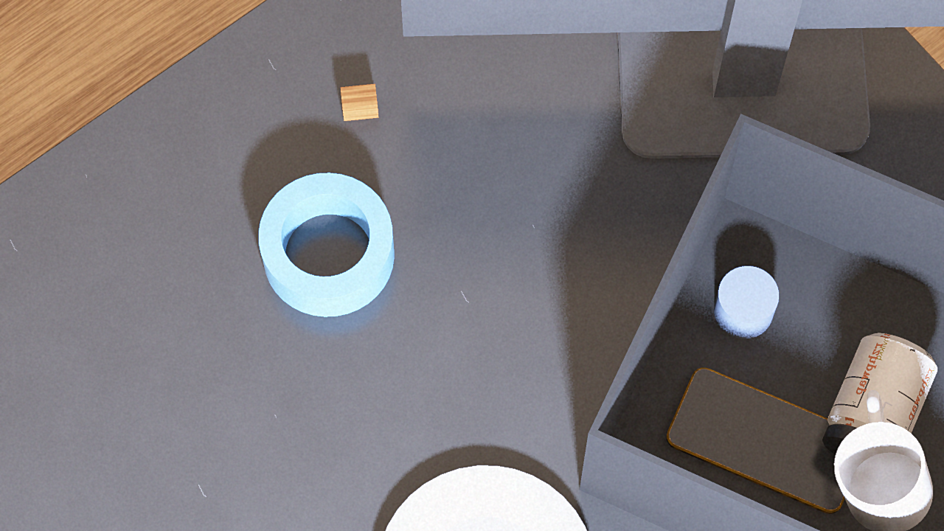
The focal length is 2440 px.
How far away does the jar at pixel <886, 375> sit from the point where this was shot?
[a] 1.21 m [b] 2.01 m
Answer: b
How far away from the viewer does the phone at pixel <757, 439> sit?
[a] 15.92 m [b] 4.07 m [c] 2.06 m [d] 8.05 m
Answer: c
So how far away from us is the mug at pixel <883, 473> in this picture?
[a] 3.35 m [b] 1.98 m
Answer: b
